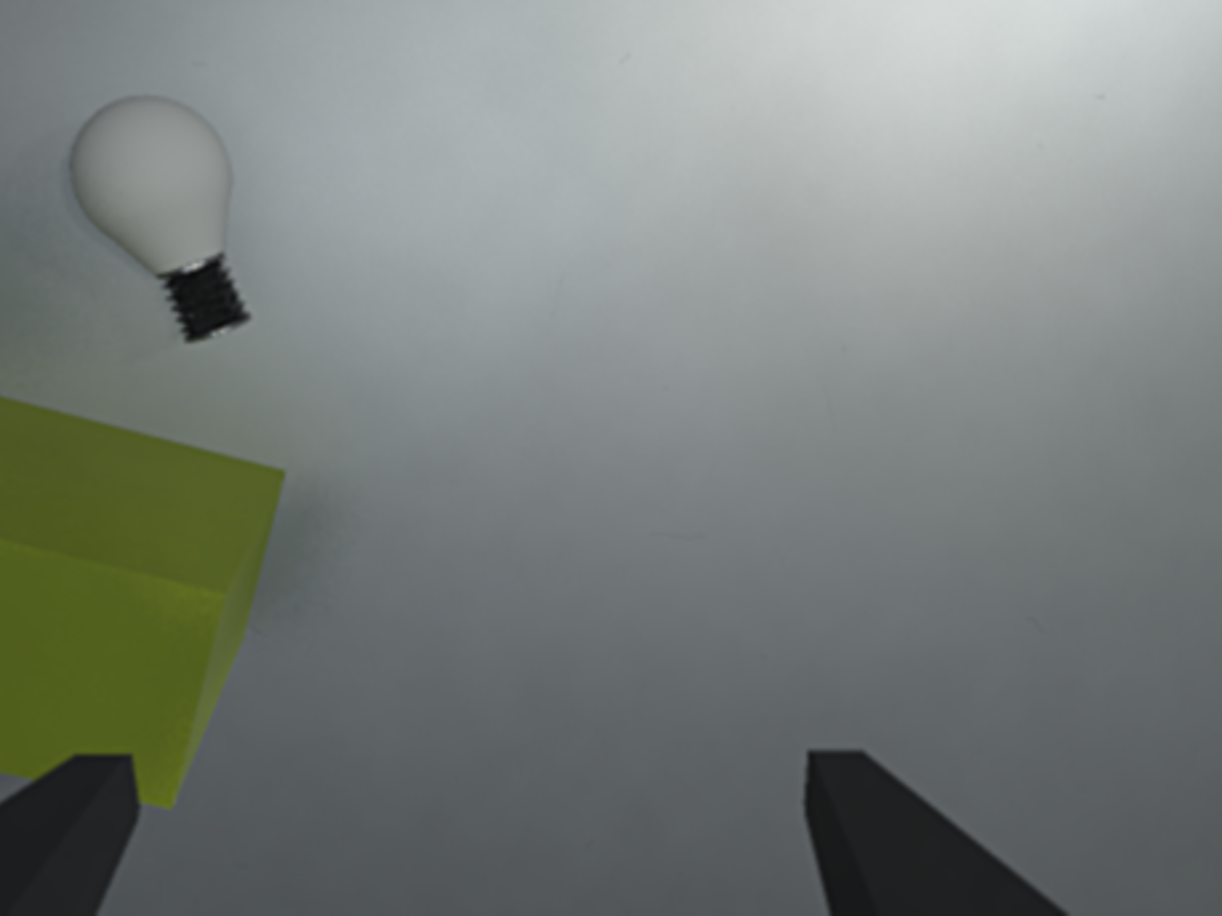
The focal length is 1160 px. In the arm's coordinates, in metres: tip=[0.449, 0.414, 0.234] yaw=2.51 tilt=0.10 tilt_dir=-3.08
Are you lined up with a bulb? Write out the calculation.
Bulb: pixel (163, 203)
Where the gripper would land: (473, 368)
Error right in the picture ≈ -0.065 m
Error up in the picture ≈ 0.045 m
Picture right, in the arm's axes = (cos(yaw), sin(yaw)) = (cos(2.51), sin(2.51)) = (-0.807, 0.590)
Picture up, in the arm's axes = (-sin(yaw), cos(yaw)) = (-0.590, -0.807)
Move = error right × picture right + error up × picture up = -0.065 × (-0.807, 0.590) + 0.045 × (-0.590, -0.807) = (0.026, -0.075) m
Goal = tip + move = (0.449, 0.414) + (0.026, -0.075) = (0.475, 0.339) m
Length of the move = √(0.026² + (-0.075)²) = 0.079 m
Lined up (within 0.02 m)? 0.079 ≥ 0.02, so no
